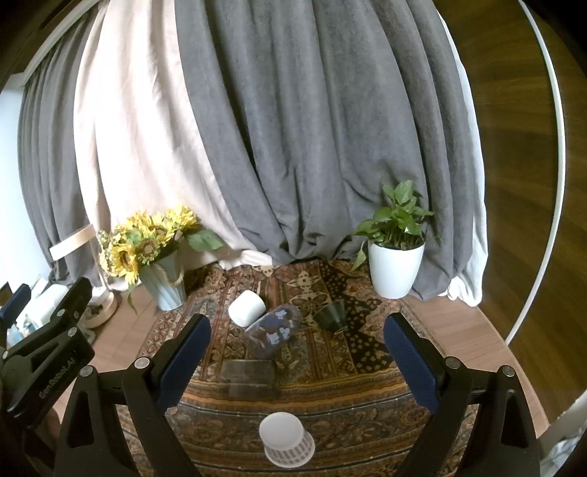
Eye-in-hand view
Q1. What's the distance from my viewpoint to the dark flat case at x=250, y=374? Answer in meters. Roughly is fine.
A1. The camera is 0.32 meters from the dark flat case at x=250, y=374.

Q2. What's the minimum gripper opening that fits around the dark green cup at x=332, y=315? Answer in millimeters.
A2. I'd say 64 millimeters.

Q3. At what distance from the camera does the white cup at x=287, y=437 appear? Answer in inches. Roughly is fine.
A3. About 7 inches from the camera.

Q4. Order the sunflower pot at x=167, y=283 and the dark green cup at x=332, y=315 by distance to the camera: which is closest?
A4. Pretty sure it's the dark green cup.

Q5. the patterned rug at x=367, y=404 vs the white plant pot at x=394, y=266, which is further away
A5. The white plant pot is the farther one.

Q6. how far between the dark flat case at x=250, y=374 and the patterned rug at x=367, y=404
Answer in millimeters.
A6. Straight line: 196 millimeters.

